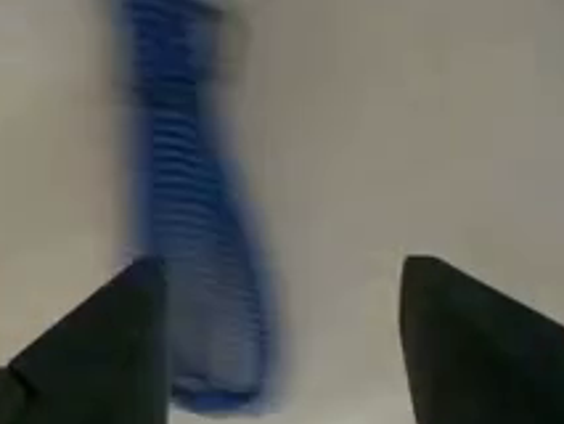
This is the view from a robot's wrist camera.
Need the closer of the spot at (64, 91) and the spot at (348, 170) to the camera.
The spot at (64, 91)
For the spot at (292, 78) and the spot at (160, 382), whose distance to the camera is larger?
The spot at (292, 78)
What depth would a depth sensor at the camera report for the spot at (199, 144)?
154 mm
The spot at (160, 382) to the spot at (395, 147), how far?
88 mm
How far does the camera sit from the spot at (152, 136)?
151 mm
